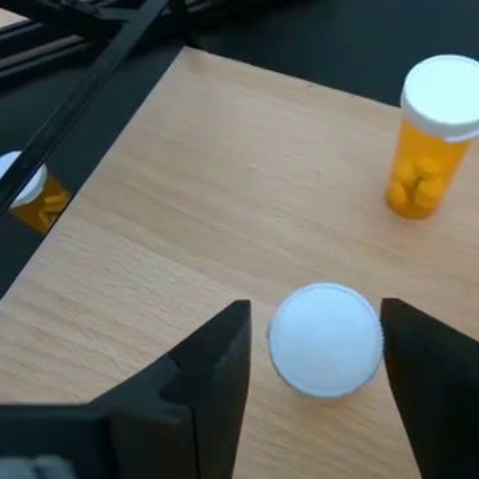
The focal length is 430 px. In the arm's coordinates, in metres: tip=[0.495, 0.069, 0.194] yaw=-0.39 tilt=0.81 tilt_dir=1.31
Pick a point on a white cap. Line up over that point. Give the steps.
White cap: at (326, 337)
Spot straight below the gripper: (314, 315)
Gap right in the image ≈ 0.003 m
Gap up in the image ≈ -0.007 m
Image right, in the arm's axes = (cos(yaw), sin(yaw)) = (cos(-0.39), sin(-0.39)) = (0.925, -0.380)
Image up, in the arm's axes = (-sin(yaw), cos(yaw)) = (0.380, 0.925)
Move = gap right · image right + gap up · image up = 0.003 · (0.925, -0.380) + (-0.007) · (0.380, 0.925) = (0.000, -0.008) m
New position = tip + move = (0.495, 0.069) + (0.000, -0.008) = (0.495, 0.061) m
Distance to move = √(0.000² + (-0.008)²) = 0.008 m
Lined up to begin with (within 0.02 m)? 0.008 < 0.02, so yes
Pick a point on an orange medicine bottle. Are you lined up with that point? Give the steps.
Orange medicine bottle: at (450, 91)
Spot straight below the gripper: (314, 315)
Gap right in the image ≈ 0.042 m
Gap up in the image ≈ 0.061 m
Image right, in the arm's axes = (cos(yaw), sin(yaw)) = (cos(-0.39), sin(-0.39)) = (0.925, -0.380)
Image up, in the arm's axes = (-sin(yaw), cos(yaw)) = (0.380, 0.925)
Move = gap right · image right + gap up · image up = 0.042 · (0.925, -0.380) + 0.061 · (0.380, 0.925) = (0.062, 0.040) m
New position = tip + move = (0.495, 0.069) + (0.062, 0.040) = (0.557, 0.109) m
Distance to move = √(0.062² + 0.040²) = 0.074 m
Lined up (within 0.02 m)? 0.074 ≥ 0.02, so no
